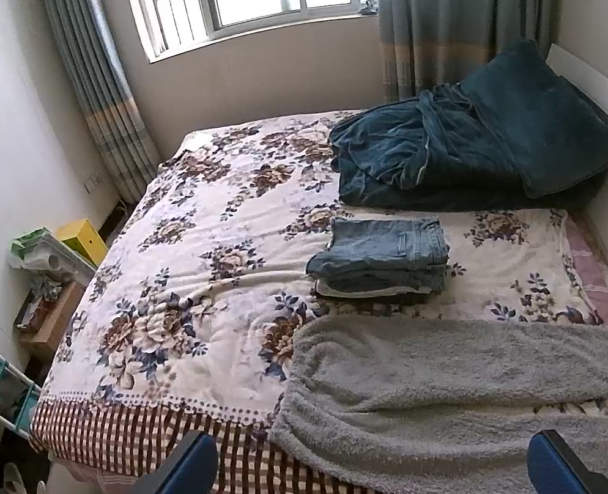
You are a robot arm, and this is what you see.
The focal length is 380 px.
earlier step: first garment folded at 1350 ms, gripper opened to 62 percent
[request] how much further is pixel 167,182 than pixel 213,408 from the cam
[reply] 870 millimetres
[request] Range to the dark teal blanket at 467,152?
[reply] 1094 millimetres
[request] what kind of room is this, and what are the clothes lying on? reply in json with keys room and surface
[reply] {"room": "bedroom", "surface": "bed"}
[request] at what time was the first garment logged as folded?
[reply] 1350 ms
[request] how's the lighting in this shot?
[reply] daylight from the window, a bit dim inside
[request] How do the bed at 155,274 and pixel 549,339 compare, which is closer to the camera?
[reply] Pixel 549,339
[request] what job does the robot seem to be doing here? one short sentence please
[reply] it seems to be folding clothes and stacking them.
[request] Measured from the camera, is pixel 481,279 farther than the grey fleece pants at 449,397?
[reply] Yes
